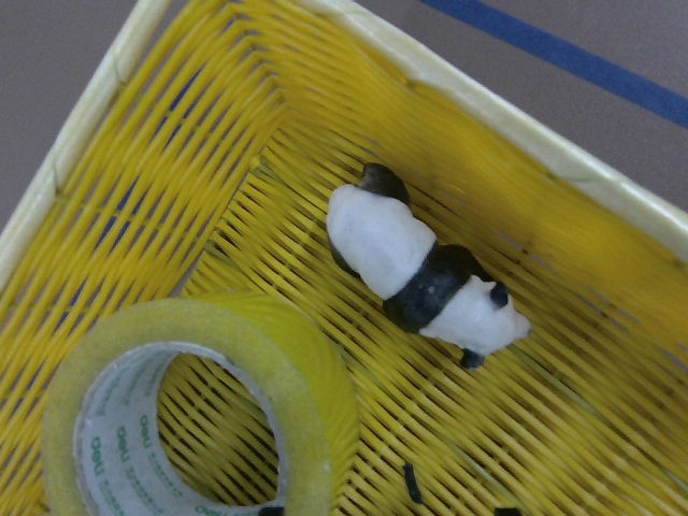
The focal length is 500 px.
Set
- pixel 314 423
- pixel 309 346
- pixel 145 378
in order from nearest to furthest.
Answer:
pixel 314 423
pixel 309 346
pixel 145 378

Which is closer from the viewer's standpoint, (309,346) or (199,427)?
(309,346)

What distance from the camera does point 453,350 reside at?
0.646 feet

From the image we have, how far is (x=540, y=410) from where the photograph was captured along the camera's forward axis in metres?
0.188

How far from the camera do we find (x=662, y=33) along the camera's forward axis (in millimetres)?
188

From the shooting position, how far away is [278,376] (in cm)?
16.2

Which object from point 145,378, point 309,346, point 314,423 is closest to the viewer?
point 314,423

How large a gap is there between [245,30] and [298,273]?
9.8 centimetres

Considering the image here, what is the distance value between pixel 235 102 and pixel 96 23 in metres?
0.110

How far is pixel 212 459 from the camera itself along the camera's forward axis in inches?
8.80

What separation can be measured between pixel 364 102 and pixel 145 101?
79mm

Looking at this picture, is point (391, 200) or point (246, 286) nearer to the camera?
point (391, 200)

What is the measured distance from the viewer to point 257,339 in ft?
0.541

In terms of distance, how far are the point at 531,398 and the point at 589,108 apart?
11.5 centimetres

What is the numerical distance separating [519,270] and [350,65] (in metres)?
0.098

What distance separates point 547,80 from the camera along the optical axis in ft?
0.649

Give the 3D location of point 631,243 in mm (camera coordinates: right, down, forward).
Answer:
(77, -3, 133)

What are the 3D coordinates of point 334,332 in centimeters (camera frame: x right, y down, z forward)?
(-0.4, 3.2, 21.0)

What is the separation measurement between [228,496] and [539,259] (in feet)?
0.551

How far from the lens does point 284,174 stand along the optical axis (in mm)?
216

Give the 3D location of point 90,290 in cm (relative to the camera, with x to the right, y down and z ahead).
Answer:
(-10.4, 1.4, 20.3)

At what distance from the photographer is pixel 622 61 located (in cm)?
19.1

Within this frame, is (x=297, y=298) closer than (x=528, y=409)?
No
